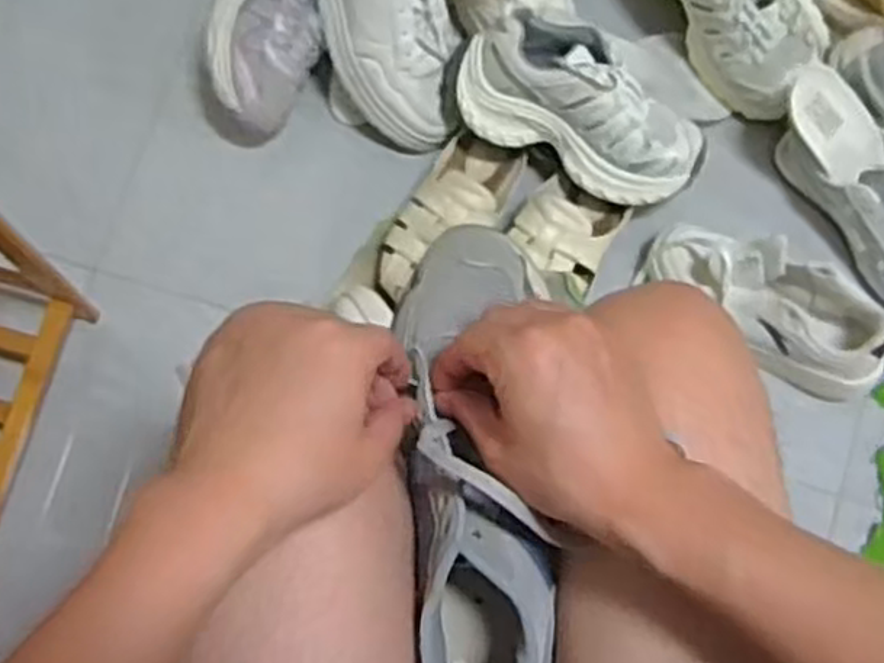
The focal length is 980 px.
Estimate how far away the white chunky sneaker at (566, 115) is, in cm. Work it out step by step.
Edges: (466, 45), (698, 166)
Physical span parallel to the image plane ~ 25.6 cm
Span in the image = sqrt((698 - 466)**2 + (166 - 45)**2) = 262 px
Distance from the camera = focal length * physical span / span in the image = 980 * 25.6 / 262 = 95.8 cm
